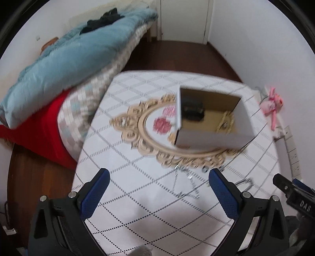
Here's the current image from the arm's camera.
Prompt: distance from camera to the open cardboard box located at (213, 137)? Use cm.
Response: 21.8 cm

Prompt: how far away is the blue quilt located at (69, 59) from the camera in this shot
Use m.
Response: 0.262 m

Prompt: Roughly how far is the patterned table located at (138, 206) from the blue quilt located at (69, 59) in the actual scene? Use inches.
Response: 18.6 in

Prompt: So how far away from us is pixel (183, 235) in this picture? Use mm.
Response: 170 mm

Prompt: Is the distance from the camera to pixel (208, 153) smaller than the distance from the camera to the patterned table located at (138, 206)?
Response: no

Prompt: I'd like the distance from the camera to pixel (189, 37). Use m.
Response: 1.609 m

